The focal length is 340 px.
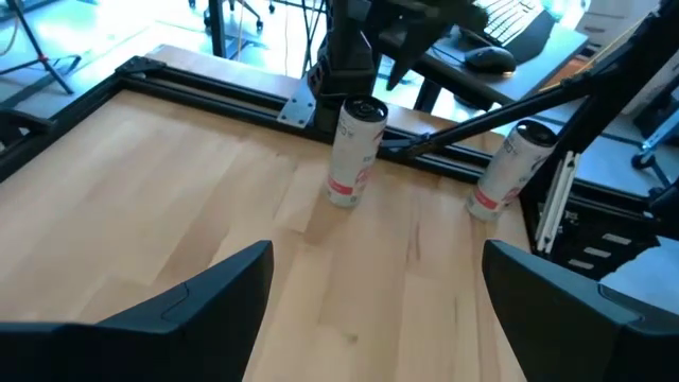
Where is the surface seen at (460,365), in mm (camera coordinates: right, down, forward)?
(132, 190, 380)

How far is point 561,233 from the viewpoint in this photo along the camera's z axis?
618 millimetres

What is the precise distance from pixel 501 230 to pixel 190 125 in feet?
1.717

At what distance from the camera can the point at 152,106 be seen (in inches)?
22.53

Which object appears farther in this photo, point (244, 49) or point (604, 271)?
point (244, 49)

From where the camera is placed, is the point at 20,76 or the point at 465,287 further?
the point at 20,76

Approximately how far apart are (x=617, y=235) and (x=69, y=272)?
2.638 ft

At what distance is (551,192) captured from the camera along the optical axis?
0.522 m

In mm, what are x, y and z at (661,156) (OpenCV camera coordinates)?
(2190, -261, 2334)

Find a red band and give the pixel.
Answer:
(341, 187)

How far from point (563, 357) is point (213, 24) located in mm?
2343

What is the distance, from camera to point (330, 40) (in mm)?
466

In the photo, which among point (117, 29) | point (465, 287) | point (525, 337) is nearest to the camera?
point (525, 337)

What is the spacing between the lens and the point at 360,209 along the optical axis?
1.655ft

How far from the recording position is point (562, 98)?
0.450 meters

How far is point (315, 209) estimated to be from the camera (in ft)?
1.606

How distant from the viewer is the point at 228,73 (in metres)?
0.665

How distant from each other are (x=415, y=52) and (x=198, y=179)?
0.337 metres
